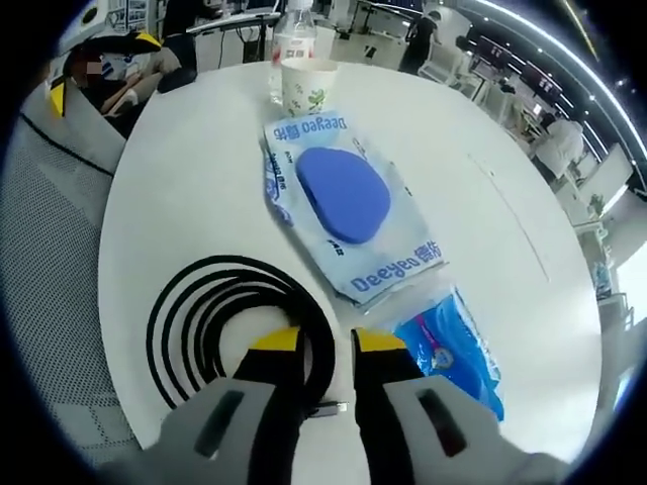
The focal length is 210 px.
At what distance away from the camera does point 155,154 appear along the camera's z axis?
0.191m

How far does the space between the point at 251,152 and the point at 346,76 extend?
371 mm

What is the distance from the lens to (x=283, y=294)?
14.0cm

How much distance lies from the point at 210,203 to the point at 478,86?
12.206 feet

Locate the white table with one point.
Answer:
(191,182)

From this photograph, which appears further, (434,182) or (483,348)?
(434,182)

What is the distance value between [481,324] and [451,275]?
0.065m

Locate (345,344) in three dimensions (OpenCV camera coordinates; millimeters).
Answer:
(13, 75, 138)

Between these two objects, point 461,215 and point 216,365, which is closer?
point 216,365

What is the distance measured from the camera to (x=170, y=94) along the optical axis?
0.276m

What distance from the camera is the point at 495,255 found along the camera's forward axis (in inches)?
8.29

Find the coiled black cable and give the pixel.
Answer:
(225, 315)

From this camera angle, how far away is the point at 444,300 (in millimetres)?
117

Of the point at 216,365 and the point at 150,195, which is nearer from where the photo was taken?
the point at 216,365

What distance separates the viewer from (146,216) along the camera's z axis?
152 mm

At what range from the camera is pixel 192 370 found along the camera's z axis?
10.5 centimetres

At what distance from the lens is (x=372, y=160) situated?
219 millimetres

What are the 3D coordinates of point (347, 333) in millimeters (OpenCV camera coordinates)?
(14, 69, 142)

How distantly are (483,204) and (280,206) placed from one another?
0.937 ft
